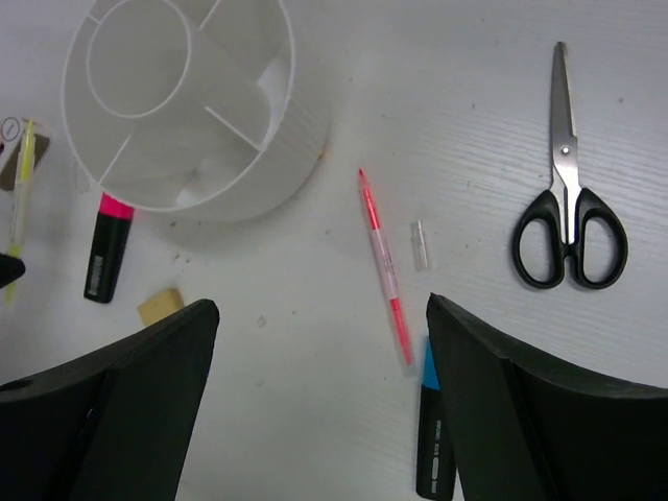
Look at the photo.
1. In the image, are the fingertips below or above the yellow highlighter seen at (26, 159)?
below
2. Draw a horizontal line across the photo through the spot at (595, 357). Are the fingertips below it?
no
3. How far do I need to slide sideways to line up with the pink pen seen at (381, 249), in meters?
right 0.037 m
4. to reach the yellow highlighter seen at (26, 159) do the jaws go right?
no
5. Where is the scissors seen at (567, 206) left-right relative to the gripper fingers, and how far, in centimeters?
right 14.8 cm
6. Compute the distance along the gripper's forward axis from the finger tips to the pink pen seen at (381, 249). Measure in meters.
0.102 m
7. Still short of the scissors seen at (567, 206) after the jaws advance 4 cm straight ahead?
yes
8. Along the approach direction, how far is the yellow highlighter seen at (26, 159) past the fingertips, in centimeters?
21.0 cm
